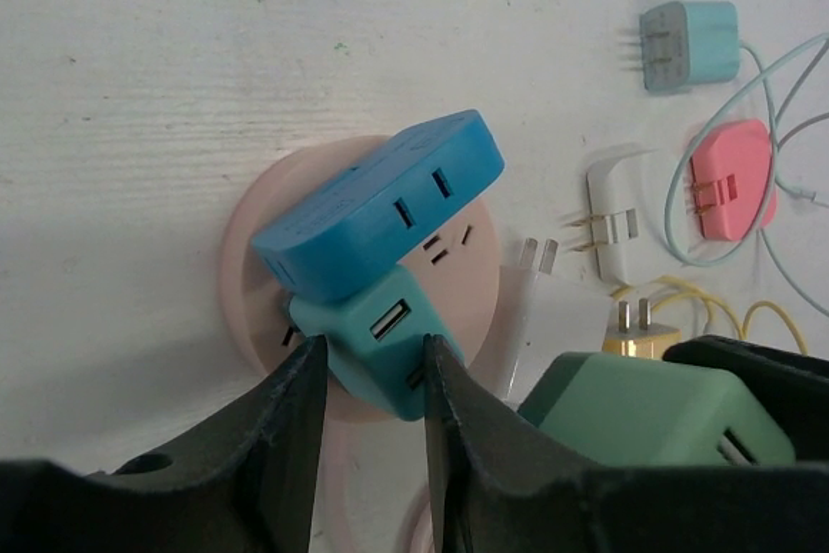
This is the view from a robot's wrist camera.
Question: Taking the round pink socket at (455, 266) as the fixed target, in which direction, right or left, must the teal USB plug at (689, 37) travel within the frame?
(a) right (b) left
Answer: (b) left

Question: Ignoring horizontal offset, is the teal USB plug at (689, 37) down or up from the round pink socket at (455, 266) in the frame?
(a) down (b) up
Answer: (b) up

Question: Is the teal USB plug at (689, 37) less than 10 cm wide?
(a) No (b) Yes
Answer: (b) Yes

